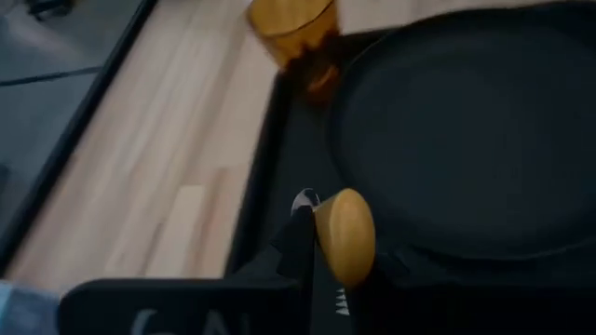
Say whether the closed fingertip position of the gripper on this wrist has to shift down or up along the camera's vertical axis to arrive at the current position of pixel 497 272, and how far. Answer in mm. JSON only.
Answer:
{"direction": "down", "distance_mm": 61}

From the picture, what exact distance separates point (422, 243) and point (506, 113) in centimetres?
15.6

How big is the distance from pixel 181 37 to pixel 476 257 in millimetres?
555

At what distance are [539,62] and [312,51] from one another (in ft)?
0.72

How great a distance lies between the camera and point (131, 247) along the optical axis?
14.16 inches

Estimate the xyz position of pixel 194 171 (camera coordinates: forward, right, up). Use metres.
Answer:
(0.386, -0.136, -0.001)

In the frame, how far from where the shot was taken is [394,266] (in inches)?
2.55

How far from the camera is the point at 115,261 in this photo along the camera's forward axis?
1.172ft

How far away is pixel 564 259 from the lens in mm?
227

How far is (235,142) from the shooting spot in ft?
1.27

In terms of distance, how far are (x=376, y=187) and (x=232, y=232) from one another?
0.16 meters

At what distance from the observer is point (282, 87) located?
1.278 ft

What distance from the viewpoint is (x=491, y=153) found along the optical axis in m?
0.28

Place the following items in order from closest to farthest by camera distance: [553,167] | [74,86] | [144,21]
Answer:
[553,167]
[144,21]
[74,86]

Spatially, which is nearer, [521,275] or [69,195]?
[521,275]

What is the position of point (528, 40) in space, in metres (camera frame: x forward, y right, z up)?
(0.289, 0.222, 0.127)

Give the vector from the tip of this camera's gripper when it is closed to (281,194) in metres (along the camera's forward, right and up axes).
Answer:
(0.225, -0.031, -0.006)

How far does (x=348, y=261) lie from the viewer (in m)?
0.07

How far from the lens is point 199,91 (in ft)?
1.48

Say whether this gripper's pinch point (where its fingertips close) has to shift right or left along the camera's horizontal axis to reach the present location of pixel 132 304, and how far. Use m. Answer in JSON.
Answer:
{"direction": "left", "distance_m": 0.029}

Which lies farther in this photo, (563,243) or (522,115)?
(522,115)

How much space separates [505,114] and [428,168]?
8.8 centimetres

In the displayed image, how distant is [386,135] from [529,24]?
16.9cm

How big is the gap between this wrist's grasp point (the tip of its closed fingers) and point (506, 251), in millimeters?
186

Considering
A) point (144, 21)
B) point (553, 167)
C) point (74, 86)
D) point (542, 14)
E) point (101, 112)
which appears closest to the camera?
point (553, 167)

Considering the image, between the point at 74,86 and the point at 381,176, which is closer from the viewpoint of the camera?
the point at 381,176

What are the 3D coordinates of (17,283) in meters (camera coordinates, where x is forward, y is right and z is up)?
(0.383, -0.363, -0.144)
